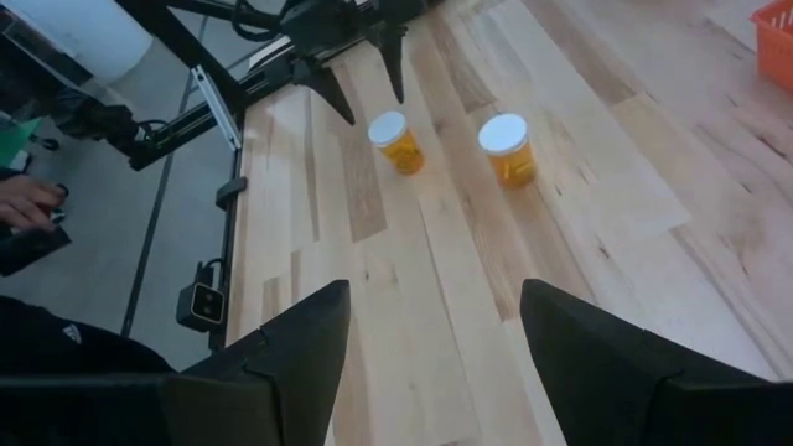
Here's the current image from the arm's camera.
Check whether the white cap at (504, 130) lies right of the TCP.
Yes.
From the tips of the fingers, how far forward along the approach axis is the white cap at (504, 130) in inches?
11.1 inches.
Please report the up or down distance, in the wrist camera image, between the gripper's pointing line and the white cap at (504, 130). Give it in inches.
0.3 inches up.
